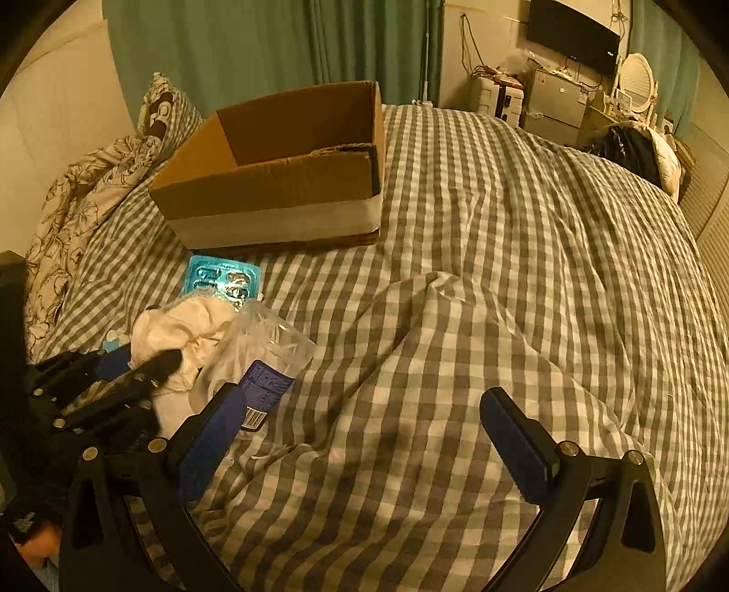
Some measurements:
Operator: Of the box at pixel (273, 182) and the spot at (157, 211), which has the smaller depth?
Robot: the box at pixel (273, 182)
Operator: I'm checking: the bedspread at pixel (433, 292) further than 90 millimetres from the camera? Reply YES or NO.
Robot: YES
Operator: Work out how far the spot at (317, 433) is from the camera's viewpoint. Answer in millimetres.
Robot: 175 millimetres
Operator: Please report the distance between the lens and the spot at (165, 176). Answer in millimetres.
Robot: 208 millimetres
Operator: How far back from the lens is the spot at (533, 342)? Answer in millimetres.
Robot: 205 millimetres
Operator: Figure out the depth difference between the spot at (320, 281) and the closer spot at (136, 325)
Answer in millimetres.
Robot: 99 millimetres
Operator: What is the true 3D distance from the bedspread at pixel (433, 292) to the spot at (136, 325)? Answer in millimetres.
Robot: 208 millimetres
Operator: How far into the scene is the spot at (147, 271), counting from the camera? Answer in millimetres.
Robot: 265 millimetres
